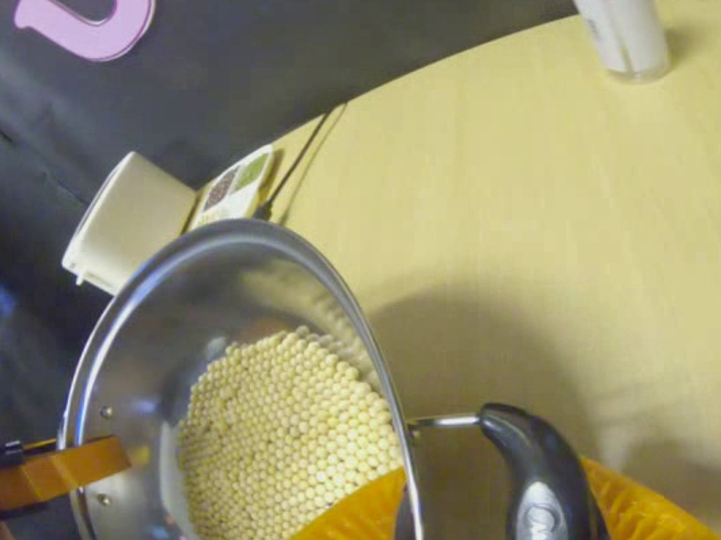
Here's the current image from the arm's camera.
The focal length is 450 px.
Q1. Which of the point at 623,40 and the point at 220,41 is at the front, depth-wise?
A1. The point at 623,40.

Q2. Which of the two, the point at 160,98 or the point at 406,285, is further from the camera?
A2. The point at 160,98.

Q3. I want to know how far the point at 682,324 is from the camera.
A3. 176 millimeters.

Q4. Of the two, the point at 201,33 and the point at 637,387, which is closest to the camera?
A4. The point at 637,387.

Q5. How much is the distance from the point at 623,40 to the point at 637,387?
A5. 293 millimeters.

